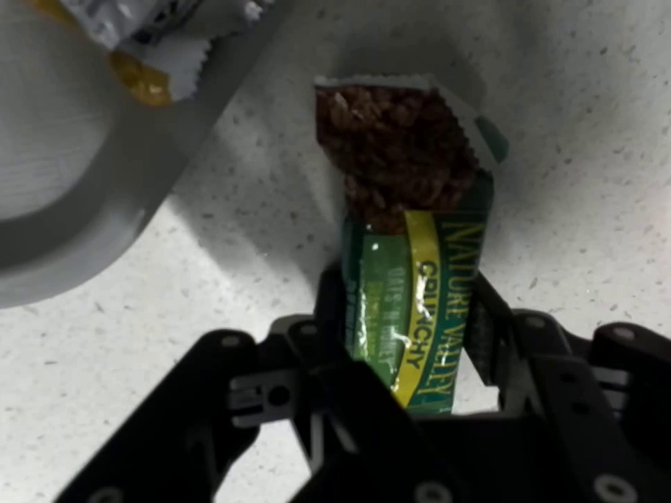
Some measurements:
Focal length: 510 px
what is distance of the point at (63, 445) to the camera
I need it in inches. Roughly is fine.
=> Roughly 7 in.
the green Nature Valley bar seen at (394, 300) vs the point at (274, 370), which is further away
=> I think the green Nature Valley bar seen at (394, 300).
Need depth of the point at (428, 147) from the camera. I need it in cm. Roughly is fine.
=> Around 13 cm.
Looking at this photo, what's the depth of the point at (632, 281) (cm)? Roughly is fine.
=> 19 cm, roughly.
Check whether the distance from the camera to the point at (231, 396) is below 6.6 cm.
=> nope
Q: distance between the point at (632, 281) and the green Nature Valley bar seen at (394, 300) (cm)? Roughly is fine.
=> Looks like 10 cm.
